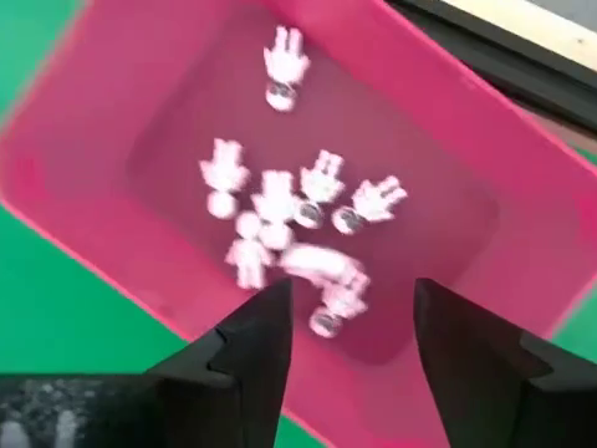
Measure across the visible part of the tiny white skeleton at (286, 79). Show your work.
Physical size ≈ 3.5 cm
Edges: (286, 29), (286, 111)
Apparent size = 111 − 29 = 82 px
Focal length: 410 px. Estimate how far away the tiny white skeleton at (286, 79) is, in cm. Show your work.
Distance = focal length × physical size ÷ apparent size = 410 × 3.5 ÷ 82 = 17.5 cm
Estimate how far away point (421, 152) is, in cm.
18.4
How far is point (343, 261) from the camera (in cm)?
18.7
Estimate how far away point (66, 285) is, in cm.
21.6
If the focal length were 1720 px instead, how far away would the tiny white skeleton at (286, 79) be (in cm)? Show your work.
Distance = focal length × physical size ÷ apparent size = 1720 × 3.5 ÷ 82 = 73.4 cm
